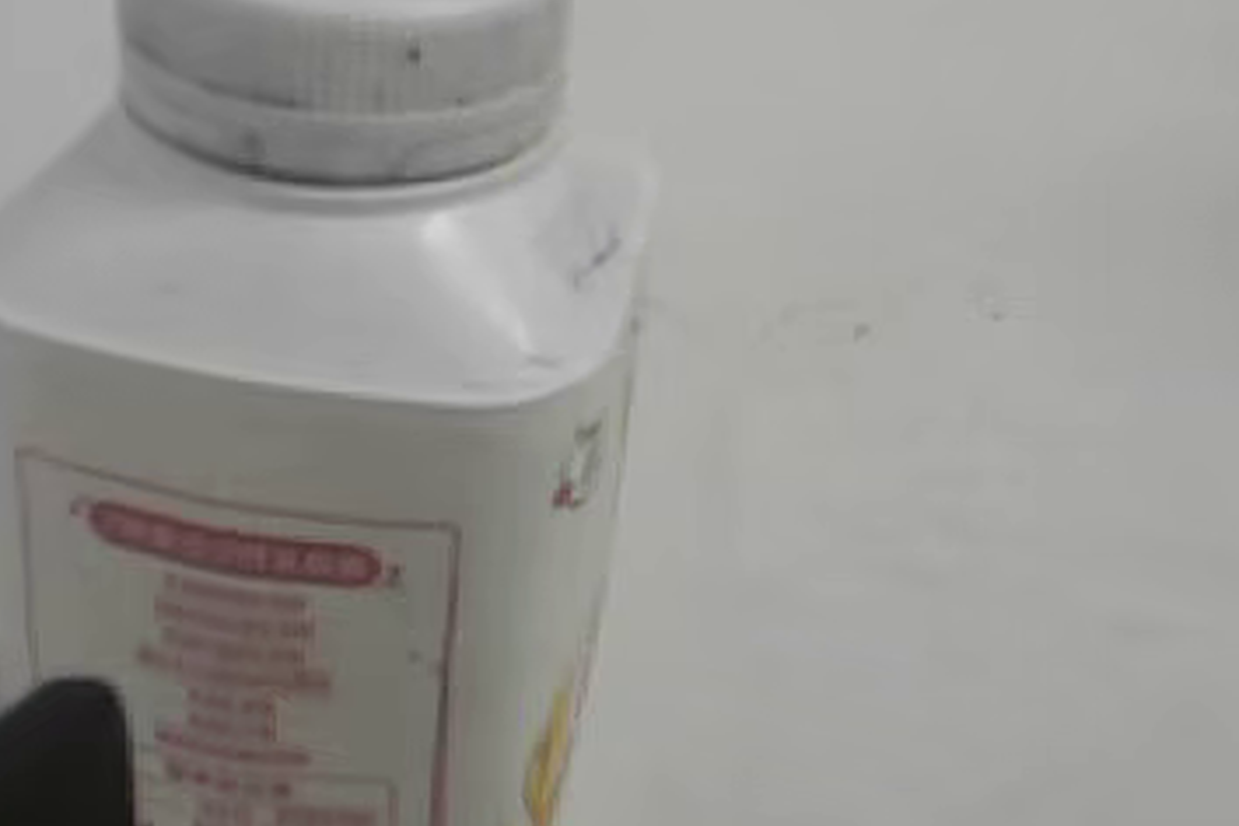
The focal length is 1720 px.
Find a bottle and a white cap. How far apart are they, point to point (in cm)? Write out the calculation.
Bottle: pixel (302, 323), depth: about 14.4 cm
White cap: pixel (330, 36), depth: about 14.0 cm
Gap in the image plane: about 2.4 cm
Depth gap = 14.4 - 14.0 = 0.4 cm
Distance = sqrt(gap in the image plane^2 + depth gap^2) = sqrt(2.4^2 + 0.4^2) = 2.4 cm
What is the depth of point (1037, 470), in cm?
31.6
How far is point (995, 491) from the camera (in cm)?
30.8
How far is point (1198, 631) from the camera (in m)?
0.283
